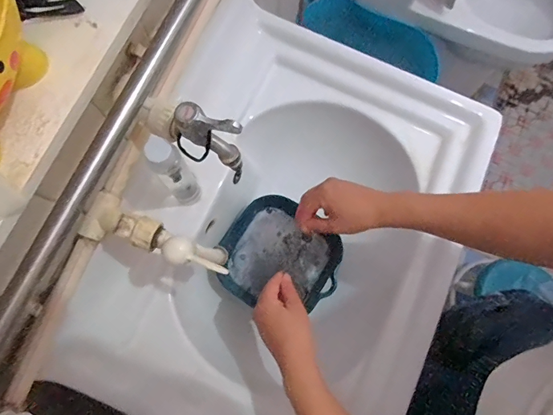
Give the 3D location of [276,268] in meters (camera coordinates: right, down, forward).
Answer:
(0.000, 0.106, 0.644)

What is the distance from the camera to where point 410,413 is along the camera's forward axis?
1.524ft

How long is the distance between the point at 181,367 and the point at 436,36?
117.9cm

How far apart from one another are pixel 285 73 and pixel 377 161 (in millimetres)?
210

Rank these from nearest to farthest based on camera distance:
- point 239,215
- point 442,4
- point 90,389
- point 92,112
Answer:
point 92,112
point 90,389
point 239,215
point 442,4

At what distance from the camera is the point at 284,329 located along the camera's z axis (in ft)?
1.452

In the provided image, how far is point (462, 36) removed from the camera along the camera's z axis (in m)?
1.111

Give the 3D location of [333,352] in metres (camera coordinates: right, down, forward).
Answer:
(0.088, 0.224, 0.580)

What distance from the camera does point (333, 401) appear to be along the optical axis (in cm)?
39.7

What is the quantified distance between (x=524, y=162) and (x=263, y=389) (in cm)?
140.9

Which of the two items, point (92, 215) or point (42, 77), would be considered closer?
point (42, 77)

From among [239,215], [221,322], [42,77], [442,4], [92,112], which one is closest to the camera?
[42,77]

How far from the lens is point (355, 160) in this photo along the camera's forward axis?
62.3cm

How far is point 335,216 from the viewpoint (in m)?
0.458

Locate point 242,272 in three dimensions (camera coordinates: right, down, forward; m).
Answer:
(-0.058, 0.111, 0.636)

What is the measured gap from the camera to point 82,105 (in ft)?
0.753

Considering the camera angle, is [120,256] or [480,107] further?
[480,107]

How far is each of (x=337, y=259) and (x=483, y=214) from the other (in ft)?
0.961

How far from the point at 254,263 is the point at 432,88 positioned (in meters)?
0.403

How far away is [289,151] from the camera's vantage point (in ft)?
2.113

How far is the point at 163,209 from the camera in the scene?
546mm

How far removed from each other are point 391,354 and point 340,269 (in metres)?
0.150
